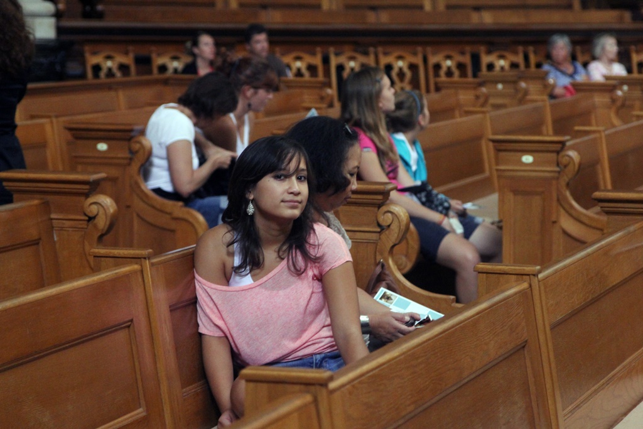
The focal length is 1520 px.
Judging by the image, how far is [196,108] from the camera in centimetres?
643

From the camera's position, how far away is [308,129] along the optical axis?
155 inches

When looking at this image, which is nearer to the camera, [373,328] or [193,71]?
[373,328]

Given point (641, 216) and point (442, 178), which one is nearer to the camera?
point (641, 216)

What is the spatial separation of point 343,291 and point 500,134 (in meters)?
6.09

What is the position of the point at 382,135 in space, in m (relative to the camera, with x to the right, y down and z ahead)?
(0.24, -0.31, 6.01)

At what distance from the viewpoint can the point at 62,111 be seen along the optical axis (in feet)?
32.1

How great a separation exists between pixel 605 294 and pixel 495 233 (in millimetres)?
2659

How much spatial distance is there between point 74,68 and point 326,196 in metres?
9.75

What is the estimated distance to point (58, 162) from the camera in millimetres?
7563

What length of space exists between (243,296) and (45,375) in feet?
1.76

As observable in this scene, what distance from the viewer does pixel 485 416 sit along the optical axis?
294cm

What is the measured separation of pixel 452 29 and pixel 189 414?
14275 mm

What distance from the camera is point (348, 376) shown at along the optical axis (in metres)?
2.27

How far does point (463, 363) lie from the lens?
9.18ft

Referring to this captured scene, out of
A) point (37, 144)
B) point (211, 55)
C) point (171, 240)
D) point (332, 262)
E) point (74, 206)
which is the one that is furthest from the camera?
point (211, 55)

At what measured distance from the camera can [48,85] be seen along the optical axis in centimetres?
976

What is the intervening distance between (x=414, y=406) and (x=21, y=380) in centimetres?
88

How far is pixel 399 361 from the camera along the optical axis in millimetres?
2473

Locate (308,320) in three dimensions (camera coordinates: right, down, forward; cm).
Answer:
(-3, 25, 352)

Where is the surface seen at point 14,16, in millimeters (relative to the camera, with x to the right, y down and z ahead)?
(-963, -621, 4759)

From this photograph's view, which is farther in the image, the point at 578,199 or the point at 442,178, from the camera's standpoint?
the point at 442,178

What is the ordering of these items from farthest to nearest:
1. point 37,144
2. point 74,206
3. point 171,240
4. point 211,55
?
1. point 211,55
2. point 37,144
3. point 171,240
4. point 74,206
